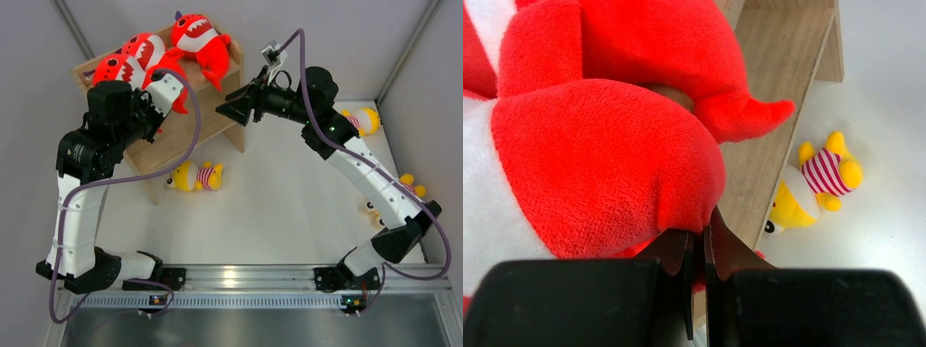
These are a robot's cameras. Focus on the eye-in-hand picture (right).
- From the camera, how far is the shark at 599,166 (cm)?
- About 10.2 centimeters
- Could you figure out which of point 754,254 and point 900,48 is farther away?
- Point 900,48
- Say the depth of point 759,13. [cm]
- About 39.1 centimeters
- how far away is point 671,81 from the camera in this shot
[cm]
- About 13.4 centimeters
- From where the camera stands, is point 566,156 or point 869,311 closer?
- Point 869,311
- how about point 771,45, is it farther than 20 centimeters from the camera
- Yes
